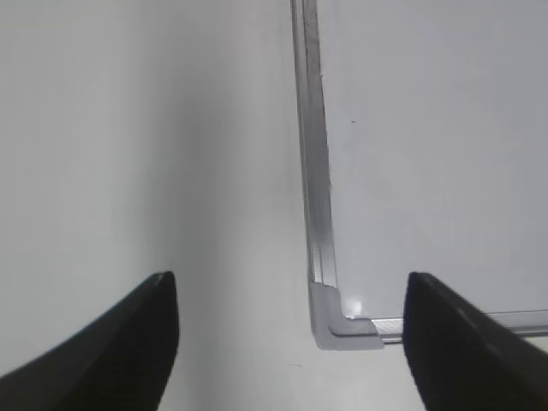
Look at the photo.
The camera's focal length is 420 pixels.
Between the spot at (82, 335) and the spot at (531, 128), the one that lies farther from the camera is the spot at (531, 128).
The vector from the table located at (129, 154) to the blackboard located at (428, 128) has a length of 237 mm.
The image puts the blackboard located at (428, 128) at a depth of 332 mm.
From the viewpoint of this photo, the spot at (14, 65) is 347 mm away.
